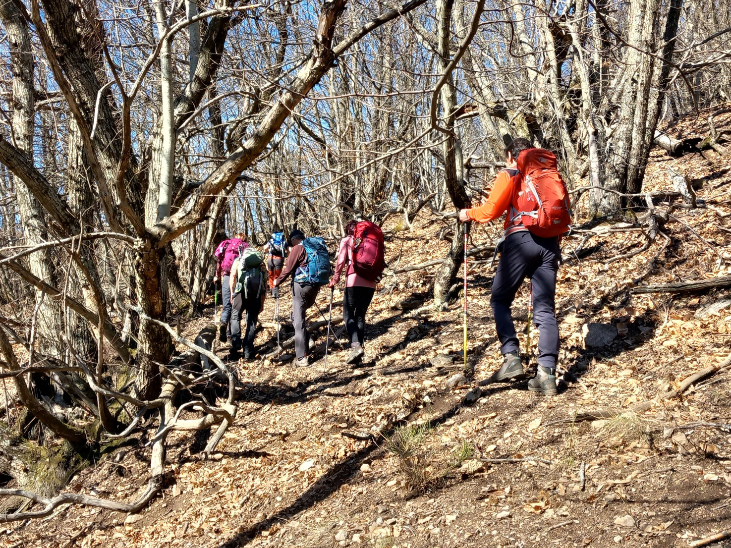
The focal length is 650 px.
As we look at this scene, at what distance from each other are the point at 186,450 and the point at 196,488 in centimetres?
64

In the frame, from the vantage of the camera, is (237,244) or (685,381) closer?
(685,381)

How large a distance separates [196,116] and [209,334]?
107 inches

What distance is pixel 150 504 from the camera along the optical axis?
544 centimetres

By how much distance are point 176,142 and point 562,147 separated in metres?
7.03

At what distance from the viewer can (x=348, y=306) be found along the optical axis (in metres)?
7.40

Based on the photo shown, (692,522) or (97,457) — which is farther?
(97,457)

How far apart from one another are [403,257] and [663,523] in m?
8.14

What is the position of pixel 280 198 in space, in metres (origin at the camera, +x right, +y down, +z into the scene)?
(-0.60, -0.53, 4.52)

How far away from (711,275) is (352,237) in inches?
141

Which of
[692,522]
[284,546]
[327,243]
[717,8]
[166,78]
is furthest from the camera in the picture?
[717,8]

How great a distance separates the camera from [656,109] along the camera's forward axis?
7.72 metres

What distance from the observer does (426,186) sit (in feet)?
52.4

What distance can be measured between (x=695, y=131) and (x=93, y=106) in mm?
11065

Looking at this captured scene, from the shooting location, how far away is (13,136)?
6.34 meters

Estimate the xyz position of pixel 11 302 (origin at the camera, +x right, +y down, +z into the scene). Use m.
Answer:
(-3.44, 0.28, 6.18)

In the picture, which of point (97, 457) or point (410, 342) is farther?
point (410, 342)

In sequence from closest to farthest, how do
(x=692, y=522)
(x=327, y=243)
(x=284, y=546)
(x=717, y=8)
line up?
1. (x=692, y=522)
2. (x=284, y=546)
3. (x=327, y=243)
4. (x=717, y=8)

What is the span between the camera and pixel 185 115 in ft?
18.8

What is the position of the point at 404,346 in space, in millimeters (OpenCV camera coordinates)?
(434, 809, 7479)

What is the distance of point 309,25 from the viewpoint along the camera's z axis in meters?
10.5

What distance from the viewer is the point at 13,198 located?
6.70 m

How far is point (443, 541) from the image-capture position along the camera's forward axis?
3.78 metres
